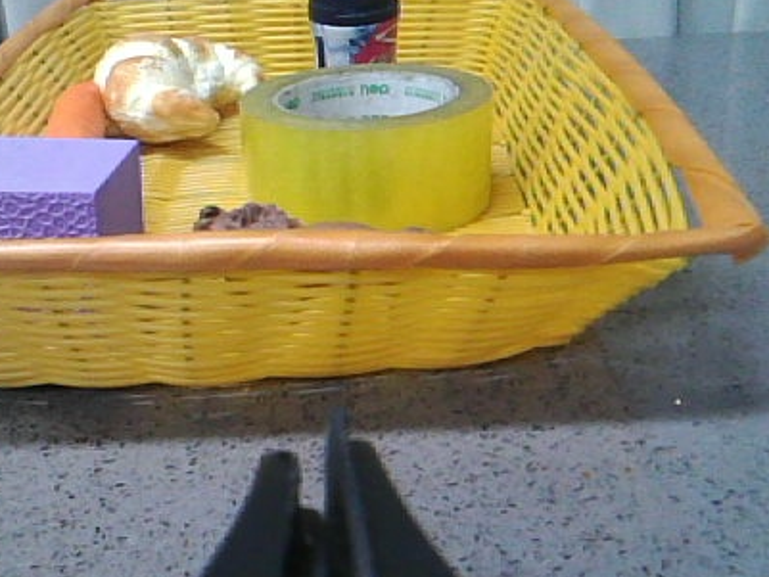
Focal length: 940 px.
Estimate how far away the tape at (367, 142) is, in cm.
39.2
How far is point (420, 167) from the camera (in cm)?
37.3
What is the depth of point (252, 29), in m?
0.59
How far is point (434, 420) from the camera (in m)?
0.28
